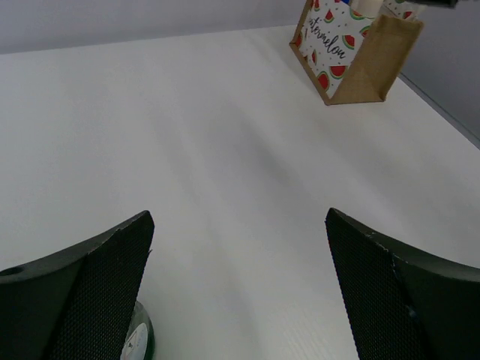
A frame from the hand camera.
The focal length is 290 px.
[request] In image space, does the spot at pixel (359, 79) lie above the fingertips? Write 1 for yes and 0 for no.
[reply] 1.
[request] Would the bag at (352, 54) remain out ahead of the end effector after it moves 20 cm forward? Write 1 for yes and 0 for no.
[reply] 1
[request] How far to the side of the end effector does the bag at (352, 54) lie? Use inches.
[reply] Right 7.3 in.
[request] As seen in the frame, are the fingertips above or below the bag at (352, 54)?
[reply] Below.
